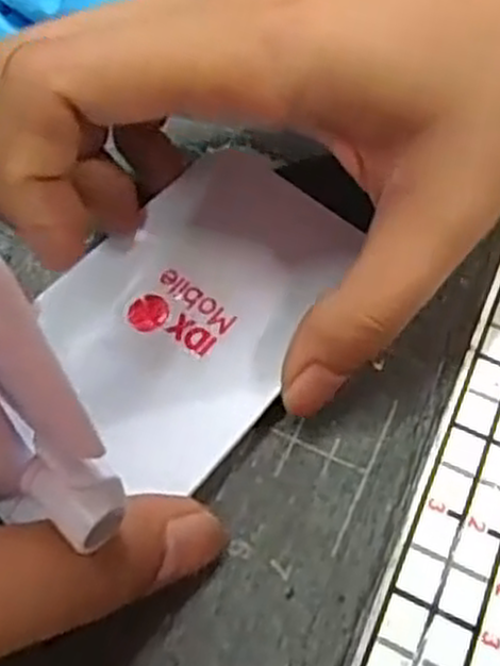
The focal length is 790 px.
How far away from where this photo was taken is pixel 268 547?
7.73 inches

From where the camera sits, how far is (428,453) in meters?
0.20

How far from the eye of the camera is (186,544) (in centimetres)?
18.6

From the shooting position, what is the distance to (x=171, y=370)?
8.23 inches

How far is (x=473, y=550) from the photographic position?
0.19 meters

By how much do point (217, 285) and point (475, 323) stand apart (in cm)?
7.0

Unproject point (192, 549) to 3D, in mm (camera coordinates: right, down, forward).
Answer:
(-11, 43, 186)

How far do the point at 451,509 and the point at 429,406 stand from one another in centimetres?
2.4

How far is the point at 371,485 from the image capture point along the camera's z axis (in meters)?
0.20

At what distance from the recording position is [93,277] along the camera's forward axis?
0.725 feet

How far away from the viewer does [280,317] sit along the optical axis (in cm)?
21.1

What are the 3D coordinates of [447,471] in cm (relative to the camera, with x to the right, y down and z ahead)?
(4.8, 3.2, 19.9)

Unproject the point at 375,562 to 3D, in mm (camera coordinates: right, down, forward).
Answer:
(29, 49, 193)

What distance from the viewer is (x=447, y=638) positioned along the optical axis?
185 mm

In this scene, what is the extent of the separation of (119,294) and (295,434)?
5.9 centimetres
